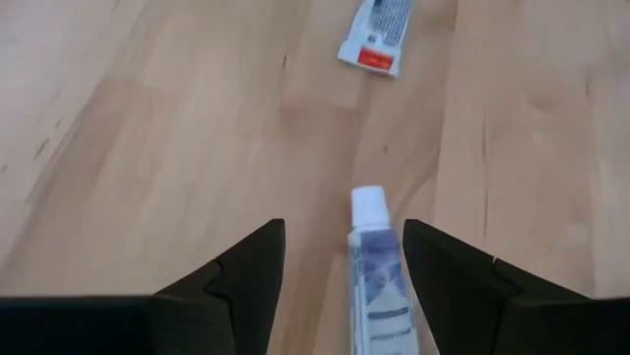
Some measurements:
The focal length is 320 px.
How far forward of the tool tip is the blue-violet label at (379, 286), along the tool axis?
~13 millimeters.
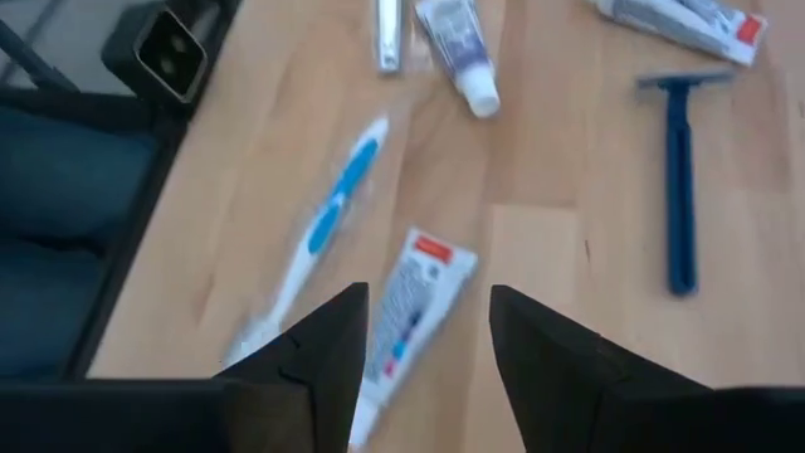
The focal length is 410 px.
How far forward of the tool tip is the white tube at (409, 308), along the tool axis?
~66 millimeters.
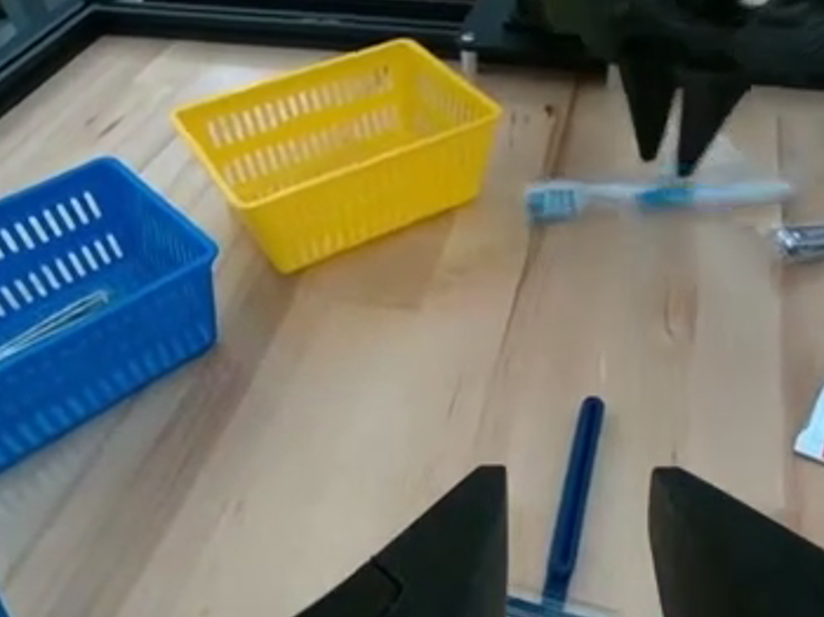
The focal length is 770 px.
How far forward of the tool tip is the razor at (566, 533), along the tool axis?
~162 millimeters.
